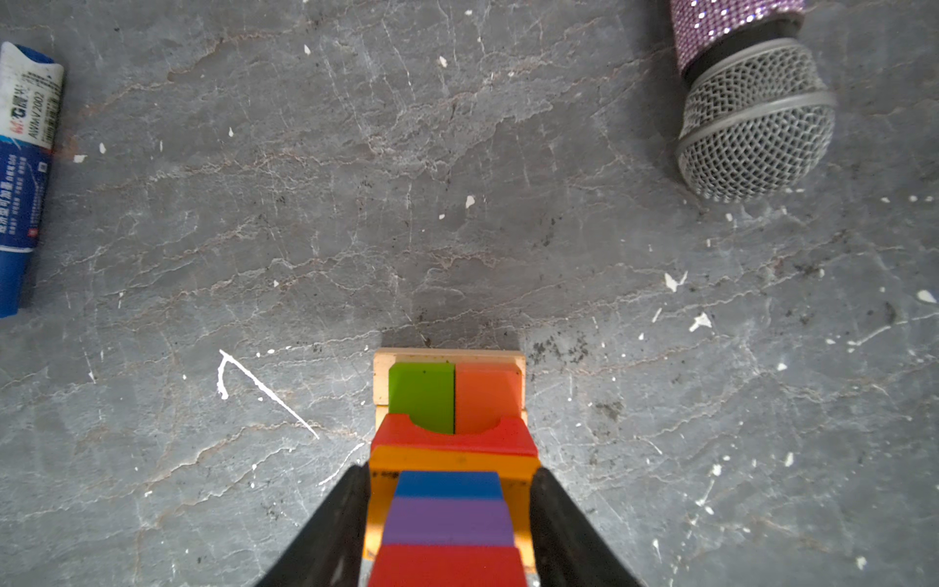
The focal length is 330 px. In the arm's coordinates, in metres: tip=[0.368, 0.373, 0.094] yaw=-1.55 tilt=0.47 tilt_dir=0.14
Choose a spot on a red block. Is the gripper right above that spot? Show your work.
Red block: at (506, 439)
Spot straight below the gripper: (445, 481)
Error right in the picture ≈ 0.021 m
Error up in the picture ≈ 0.000 m
Picture right, in the arm's axes = (cos(yaw), sin(yaw)) = (cos(-1.55), sin(-1.55)) = (0.021, -1.000)
Picture up, in the arm's axes = (-sin(yaw), cos(yaw)) = (1.000, 0.021)
Move = error right * picture right + error up * picture up = 0.021 * (0.021, -1.000) + 0.000 * (1.000, 0.021) = (0.000, -0.021) m
Target = tip + move = (0.368, 0.373) + (0.000, -0.021) = (0.368, 0.352) m
Distance to move = sqrt(0.000^2 + (-0.021)^2) = 0.021 m
Lined up (within 0.02 m)? 0.021 >= 0.02, so no
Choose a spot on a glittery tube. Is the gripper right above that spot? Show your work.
Glittery tube: at (702, 19)
Spot straight below the gripper: (445, 481)
Error right in the picture ≈ 0.104 m
Error up in the picture ≈ 0.158 m
Picture right, in the arm's axes = (cos(yaw), sin(yaw)) = (cos(-1.55), sin(-1.55)) = (0.021, -1.000)
Picture up, in the arm's axes = (-sin(yaw), cos(yaw)) = (1.000, 0.021)
Move = error right * picture right + error up * picture up = 0.104 * (0.021, -1.000) + 0.158 * (1.000, 0.021) = (0.160, -0.101) m
Target = tip + move = (0.368, 0.373) + (0.160, -0.101) = (0.528, 0.272) m
Distance to move = sqrt(0.160^2 + (-0.101)^2) = 0.189 m
Lined up (within 0.02 m)? 0.189 >= 0.02, so no
